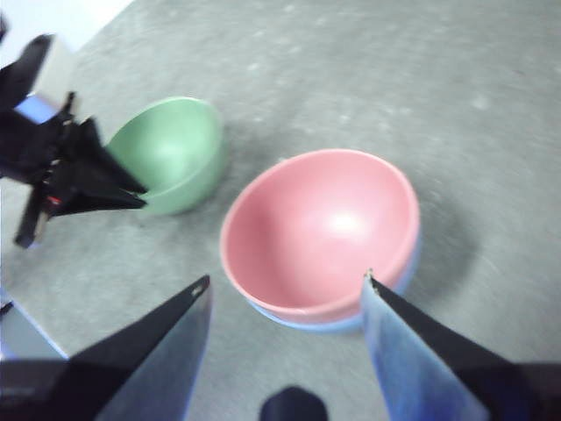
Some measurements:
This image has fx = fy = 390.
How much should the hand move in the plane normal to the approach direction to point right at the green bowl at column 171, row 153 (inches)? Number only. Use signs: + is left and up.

[5.9, -1.8]

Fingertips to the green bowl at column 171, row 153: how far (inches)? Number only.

16.5

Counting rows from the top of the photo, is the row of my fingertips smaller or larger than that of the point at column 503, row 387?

smaller

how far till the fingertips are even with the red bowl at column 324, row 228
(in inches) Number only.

8.8

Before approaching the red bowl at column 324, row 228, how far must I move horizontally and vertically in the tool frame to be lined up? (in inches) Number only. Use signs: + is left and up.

[-1.4, -3.1]

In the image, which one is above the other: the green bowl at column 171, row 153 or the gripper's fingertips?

the green bowl at column 171, row 153

